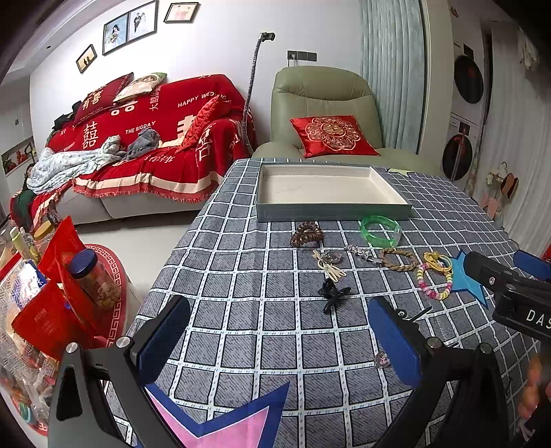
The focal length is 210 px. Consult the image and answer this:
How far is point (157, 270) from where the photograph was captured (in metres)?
1.00

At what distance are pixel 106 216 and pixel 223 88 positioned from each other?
1272 millimetres

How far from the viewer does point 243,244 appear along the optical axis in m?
0.31

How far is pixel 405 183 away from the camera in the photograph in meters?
0.52

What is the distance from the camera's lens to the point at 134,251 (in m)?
1.10

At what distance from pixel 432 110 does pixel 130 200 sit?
2.02 metres

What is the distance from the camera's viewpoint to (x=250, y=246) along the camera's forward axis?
0.31 m

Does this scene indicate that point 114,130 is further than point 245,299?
Yes

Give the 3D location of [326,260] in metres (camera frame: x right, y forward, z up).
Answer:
(0.064, 0.275, -0.032)

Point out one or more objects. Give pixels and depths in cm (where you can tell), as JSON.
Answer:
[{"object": "green armchair", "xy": [320, 103], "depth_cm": 119.3}, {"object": "jar", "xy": [92, 279]}, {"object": "empty grey tray", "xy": [330, 210], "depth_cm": 34.3}, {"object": "braided bracelet", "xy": [397, 258]}, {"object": "heart charm", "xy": [381, 359], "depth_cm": 16.5}, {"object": "green bangle", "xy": [380, 231]}]

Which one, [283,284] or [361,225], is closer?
[283,284]

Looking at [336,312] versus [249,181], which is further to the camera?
[249,181]

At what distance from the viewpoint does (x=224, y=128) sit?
90.3cm

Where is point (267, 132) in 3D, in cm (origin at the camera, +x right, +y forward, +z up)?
(-9.2, 169.7, 90.2)

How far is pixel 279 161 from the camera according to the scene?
0.61 metres

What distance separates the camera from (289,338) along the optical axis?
7.65 inches

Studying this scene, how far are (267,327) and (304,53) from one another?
6.642 feet

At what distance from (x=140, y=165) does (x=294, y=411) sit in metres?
1.30
